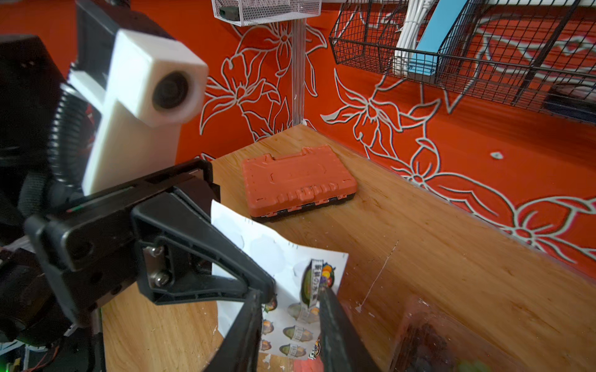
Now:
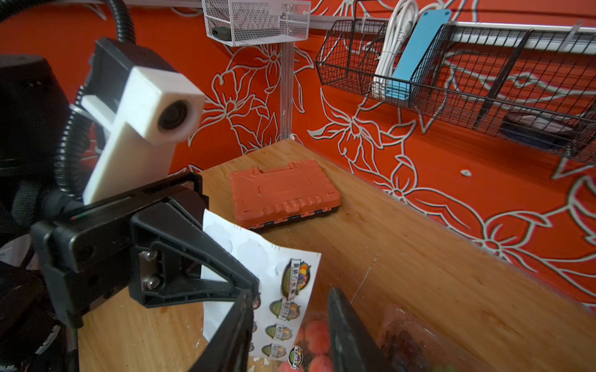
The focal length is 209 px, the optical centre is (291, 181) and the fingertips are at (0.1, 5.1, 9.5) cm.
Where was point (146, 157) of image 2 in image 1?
[146, 142]
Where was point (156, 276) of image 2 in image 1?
[165, 272]
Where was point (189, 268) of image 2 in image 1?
[200, 263]
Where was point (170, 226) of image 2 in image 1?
[175, 219]
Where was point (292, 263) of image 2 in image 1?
[313, 264]
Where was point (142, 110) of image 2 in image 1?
[133, 84]
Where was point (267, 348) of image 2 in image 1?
[285, 347]
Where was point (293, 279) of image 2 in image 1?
[314, 282]
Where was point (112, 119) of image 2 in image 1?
[102, 97]
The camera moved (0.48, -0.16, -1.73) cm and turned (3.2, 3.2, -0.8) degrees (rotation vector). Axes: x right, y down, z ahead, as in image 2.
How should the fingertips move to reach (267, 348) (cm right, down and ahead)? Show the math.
Match in image 1: (285, 347)
Lens distortion: small
With the camera's turn undone = (285, 347) rotated by (-3.2, -3.2, 0.8) degrees = (270, 367)
Parallax in y = 367 - 348 = 19 px
Pixels from centre = 367 - 181 = 186 px
Depth = (focal length * move down - pixels from centre * move ahead) / parallax = (209 * (-0.16) - 186 * (-1.73)) / 19 = (-33.44 - (-321.78)) / 19 = 288.34 / 19 = 15.2 cm
Right of the camera: about -1.8 cm
Down from the camera: about 11.4 cm
Offset = (right, down, depth) - fingertips = (-1.8, 11.4, 15.2) - (0.1, 5.1, 9.5) = (-1.9, 6.3, 5.7) cm
Between the fingers? no
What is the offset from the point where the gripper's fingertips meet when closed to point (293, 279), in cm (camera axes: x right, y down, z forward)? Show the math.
Match in image 1: (314, 282)
Lens distortion: small, but non-square pixels can throw off triangulation
Depth: about 12.4 cm
Right of the camera: about 0.1 cm
Down from the camera: about 5.4 cm
Offset = (right, down, depth) - fingertips = (0.1, 5.4, 12.4) - (0.1, 5.1, 9.5) = (0.0, 0.3, 2.9) cm
Between the fingers? no
